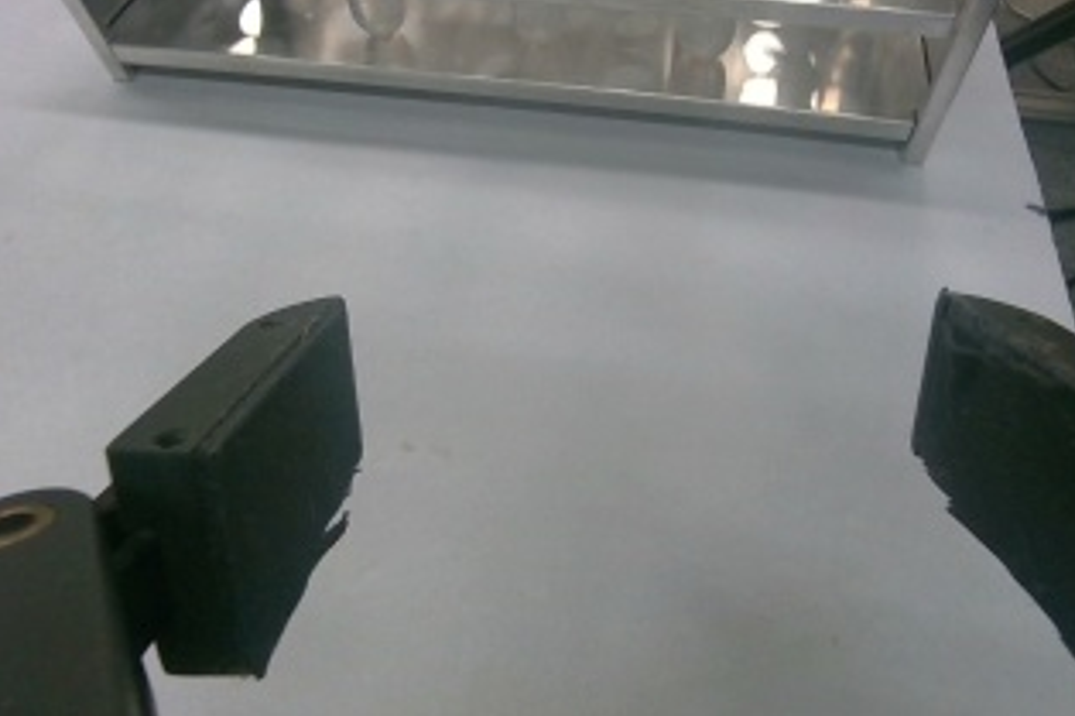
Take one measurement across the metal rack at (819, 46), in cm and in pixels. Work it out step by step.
Physical span ≈ 24.3 cm
Edge pixels: (94, 47), (977, 47)
Span in the image = 977 − 94 = 883 px
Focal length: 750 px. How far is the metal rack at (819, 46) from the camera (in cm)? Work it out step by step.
Depth = focal length × physical span ÷ span in the image = 750 × 24.3 ÷ 883 = 20.6 cm
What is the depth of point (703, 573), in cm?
14.2
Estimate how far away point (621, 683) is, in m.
0.131
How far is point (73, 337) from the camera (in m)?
0.175
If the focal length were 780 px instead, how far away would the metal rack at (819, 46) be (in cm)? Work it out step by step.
Depth = focal length × physical span ÷ span in the image = 780 × 24.3 ÷ 883 = 21.5 cm
